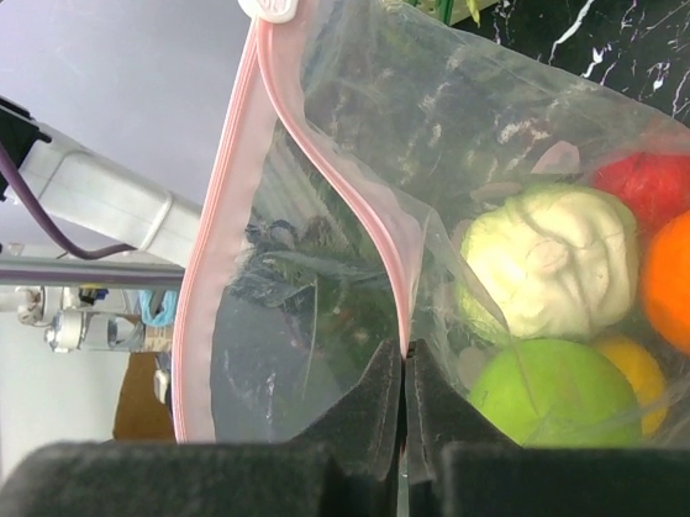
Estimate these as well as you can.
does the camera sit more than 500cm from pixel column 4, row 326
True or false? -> false
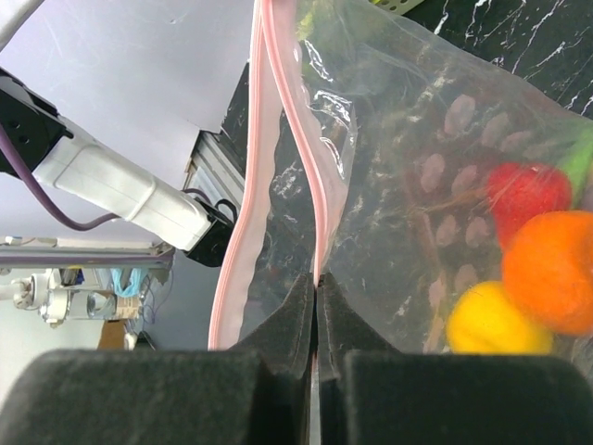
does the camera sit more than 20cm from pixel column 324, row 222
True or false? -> false
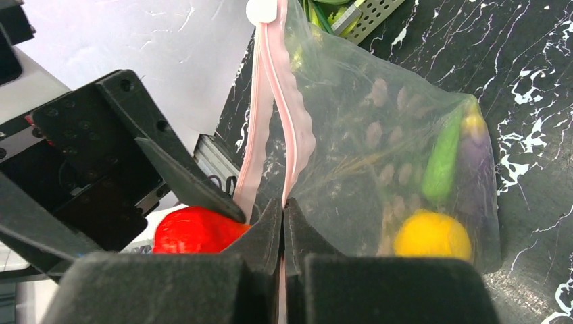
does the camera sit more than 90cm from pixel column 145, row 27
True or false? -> false
